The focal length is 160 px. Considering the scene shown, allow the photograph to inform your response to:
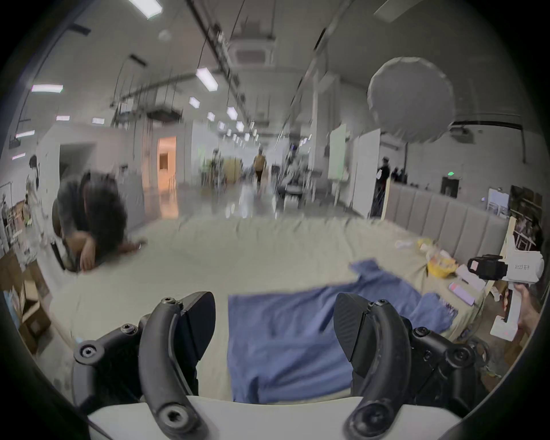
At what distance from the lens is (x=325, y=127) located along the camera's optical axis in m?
5.336

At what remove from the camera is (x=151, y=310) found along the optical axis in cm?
33.7

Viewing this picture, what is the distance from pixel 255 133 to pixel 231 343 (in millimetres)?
7785

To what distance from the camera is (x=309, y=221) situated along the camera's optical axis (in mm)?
1172

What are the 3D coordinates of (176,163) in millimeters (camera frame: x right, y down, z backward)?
(-4196, -2410, -5853)

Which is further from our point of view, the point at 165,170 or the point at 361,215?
the point at 165,170

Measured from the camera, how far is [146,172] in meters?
5.389

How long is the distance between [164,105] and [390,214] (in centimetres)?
738.8

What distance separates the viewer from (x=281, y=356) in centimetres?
27.0

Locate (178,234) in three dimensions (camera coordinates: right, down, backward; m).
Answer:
(-0.561, 0.082, -0.844)

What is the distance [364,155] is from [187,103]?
7180 mm

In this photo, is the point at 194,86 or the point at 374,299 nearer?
the point at 374,299

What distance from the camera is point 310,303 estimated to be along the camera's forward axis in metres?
0.433

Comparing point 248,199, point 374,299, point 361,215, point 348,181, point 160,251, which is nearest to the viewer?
point 374,299

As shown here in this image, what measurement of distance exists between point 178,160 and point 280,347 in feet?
24.417

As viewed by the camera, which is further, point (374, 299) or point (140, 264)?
point (140, 264)

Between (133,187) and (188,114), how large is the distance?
5.805m

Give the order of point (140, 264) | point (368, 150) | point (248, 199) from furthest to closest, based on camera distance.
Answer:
point (248, 199)
point (368, 150)
point (140, 264)

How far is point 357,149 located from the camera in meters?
3.300

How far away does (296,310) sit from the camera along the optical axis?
40.6 centimetres

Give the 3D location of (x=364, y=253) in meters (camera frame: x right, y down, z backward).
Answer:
(0.449, 0.164, -0.733)

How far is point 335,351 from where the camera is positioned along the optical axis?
27.7 cm

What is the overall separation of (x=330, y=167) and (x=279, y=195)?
1.750 meters
